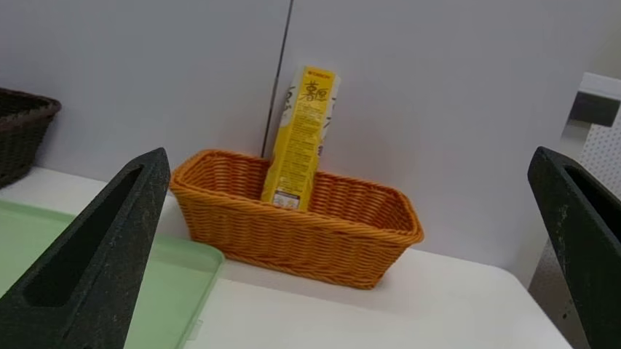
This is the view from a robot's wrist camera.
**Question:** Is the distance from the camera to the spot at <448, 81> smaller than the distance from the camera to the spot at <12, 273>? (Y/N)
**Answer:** N

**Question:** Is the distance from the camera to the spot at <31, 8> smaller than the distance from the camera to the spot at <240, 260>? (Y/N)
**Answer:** N

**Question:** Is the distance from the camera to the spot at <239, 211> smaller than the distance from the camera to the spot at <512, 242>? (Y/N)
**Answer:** Y

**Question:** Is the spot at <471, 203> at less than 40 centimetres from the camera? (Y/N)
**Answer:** N

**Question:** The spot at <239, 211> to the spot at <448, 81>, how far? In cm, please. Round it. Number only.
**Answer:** 35

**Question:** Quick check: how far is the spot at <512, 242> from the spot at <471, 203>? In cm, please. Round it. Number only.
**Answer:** 9

